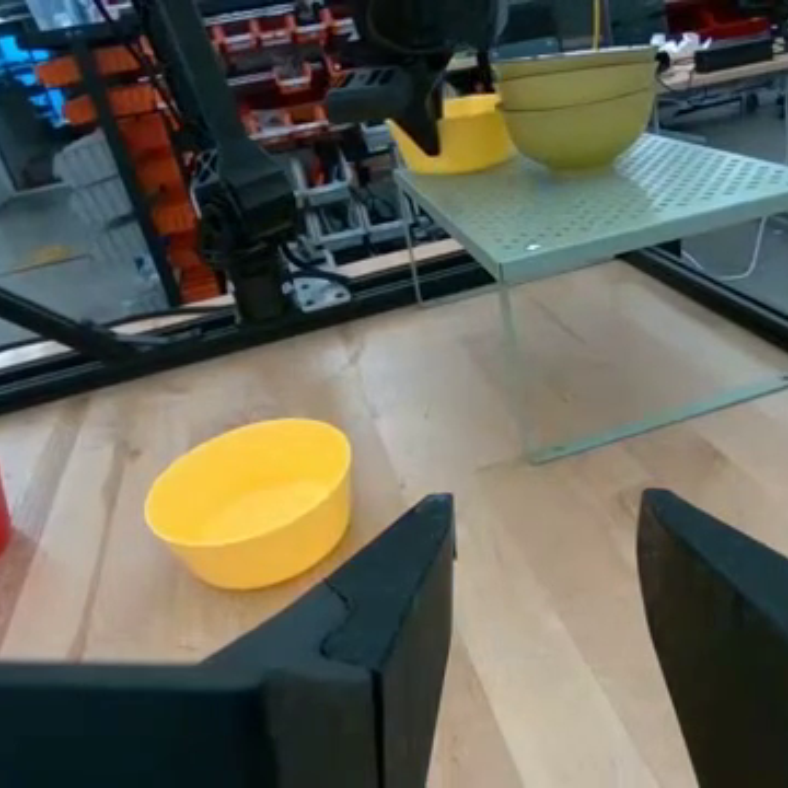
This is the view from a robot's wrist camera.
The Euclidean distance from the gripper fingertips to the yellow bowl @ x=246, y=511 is 37.4cm.
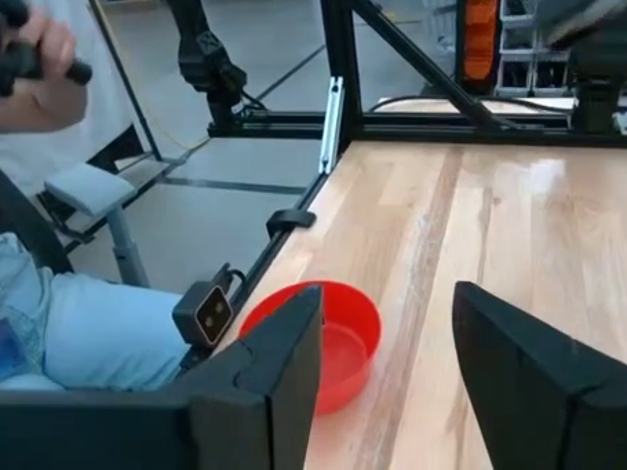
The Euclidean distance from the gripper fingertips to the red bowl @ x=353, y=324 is 30.2cm.
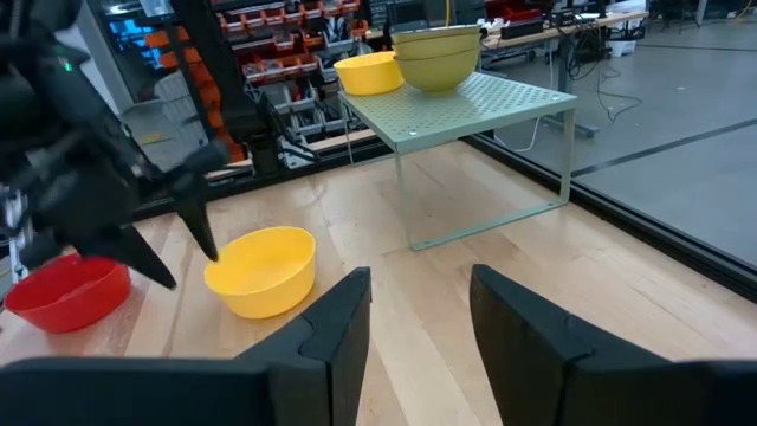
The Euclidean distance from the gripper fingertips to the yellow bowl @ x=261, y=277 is 37.3cm.
